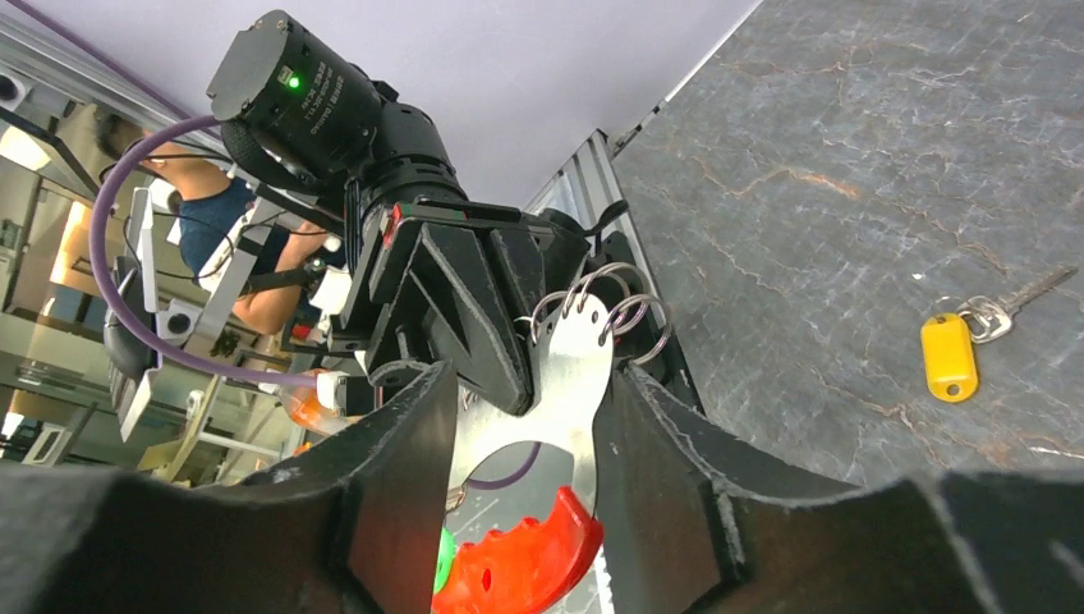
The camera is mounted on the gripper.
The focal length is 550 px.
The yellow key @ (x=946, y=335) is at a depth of 29.0 cm.
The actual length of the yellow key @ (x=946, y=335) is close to 4.7 cm.
